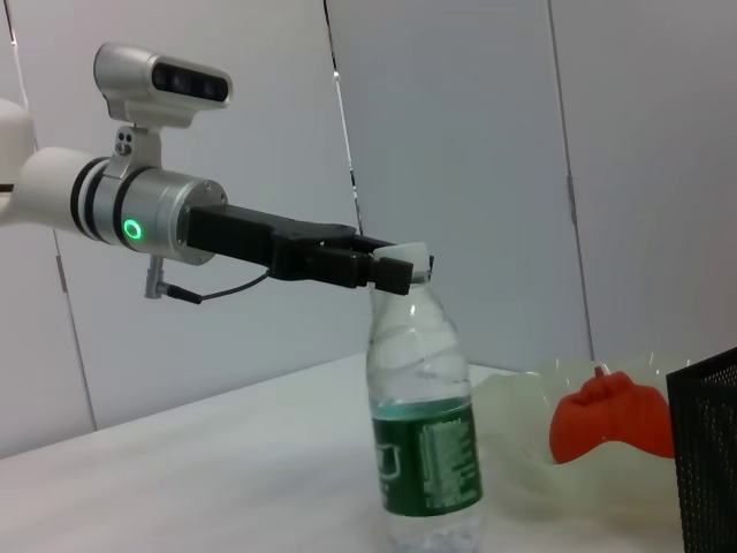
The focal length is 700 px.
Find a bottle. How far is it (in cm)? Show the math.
Position in the image: (416, 363)
Edge pixels: (371, 406), (470, 395)
Apparent size = √((470 − 371)² + (406 − 395)²) = 100 px
True size ≈ 5.5 cm
Depth = focal length × true size ÷ apparent size = 700 × 5.5 ÷ 100 = 38.5 cm
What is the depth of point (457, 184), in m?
0.812
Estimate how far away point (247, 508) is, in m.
0.535
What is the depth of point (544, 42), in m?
0.661
